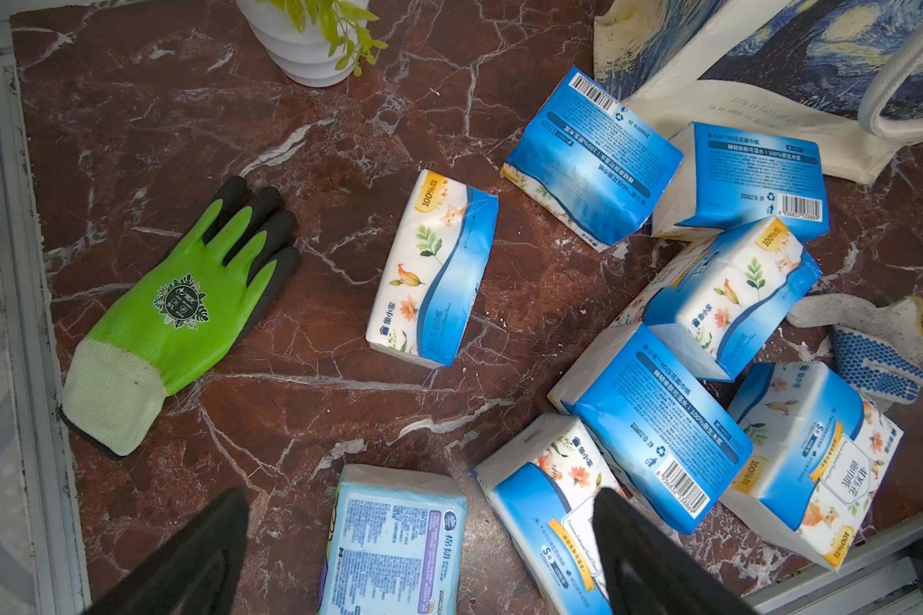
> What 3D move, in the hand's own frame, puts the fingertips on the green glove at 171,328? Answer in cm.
Left by 21.7 centimeters, down by 6.1 centimeters, forward by 19.9 centimeters
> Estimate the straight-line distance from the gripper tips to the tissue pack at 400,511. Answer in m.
Approximately 0.187 meters
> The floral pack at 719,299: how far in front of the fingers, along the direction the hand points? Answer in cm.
Approximately 19.1 centimeters
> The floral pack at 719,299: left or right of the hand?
Right
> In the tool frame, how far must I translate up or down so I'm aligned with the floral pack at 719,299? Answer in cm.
Down by 3.2 centimeters
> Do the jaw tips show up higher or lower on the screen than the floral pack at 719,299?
Lower
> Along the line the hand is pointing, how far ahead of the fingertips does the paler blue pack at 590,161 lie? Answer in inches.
Approximately 10.5 inches
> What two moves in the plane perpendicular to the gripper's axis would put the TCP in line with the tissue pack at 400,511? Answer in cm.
Left by 1.7 centimeters, down by 15.3 centimeters
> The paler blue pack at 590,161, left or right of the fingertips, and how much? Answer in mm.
Right by 146 millimeters
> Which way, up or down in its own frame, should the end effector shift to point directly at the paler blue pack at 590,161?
Up
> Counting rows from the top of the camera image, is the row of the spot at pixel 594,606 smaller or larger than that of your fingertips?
Larger
